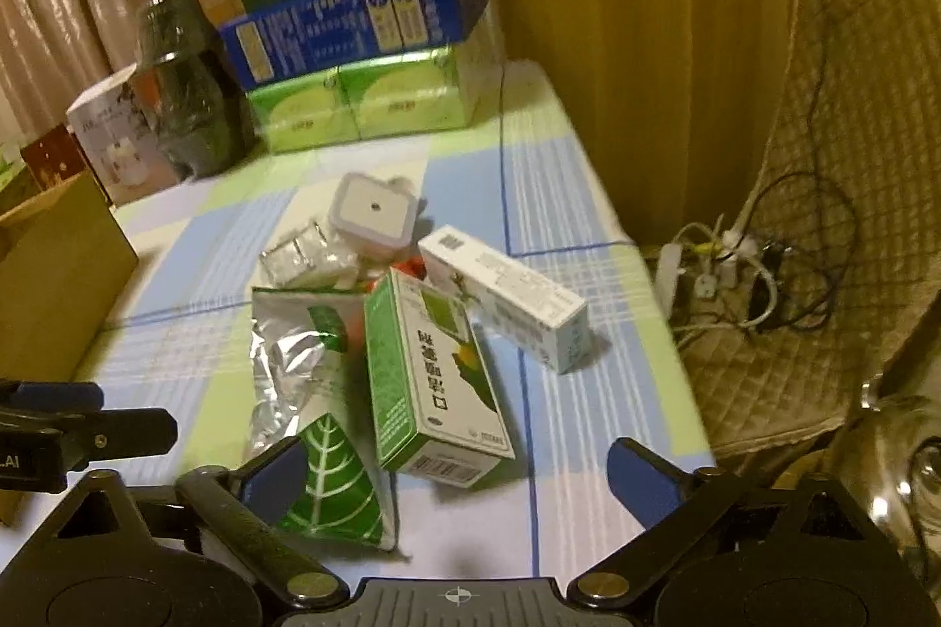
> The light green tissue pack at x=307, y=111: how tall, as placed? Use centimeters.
It's 8.5 cm tall.
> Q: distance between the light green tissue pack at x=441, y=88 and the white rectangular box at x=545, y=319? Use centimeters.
Roughly 34.1 cm.
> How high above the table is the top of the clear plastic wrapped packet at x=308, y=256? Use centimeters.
Its top is 5.0 cm up.
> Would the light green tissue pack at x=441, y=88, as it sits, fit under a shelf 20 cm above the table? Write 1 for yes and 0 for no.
1
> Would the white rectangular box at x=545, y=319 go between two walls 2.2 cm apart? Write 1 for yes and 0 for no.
0
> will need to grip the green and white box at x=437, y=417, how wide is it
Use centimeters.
Roughly 6.1 cm.
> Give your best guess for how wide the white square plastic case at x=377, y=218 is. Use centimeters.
6.5 cm
